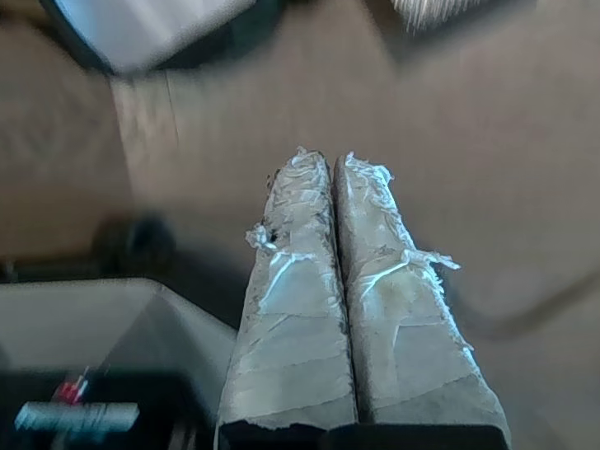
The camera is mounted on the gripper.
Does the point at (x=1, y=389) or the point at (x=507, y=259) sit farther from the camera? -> the point at (x=507, y=259)
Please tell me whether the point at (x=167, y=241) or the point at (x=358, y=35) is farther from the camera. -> the point at (x=167, y=241)
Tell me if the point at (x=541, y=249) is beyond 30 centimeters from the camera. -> yes
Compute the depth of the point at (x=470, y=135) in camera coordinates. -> 63.5 centimeters
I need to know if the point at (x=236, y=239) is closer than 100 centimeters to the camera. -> yes
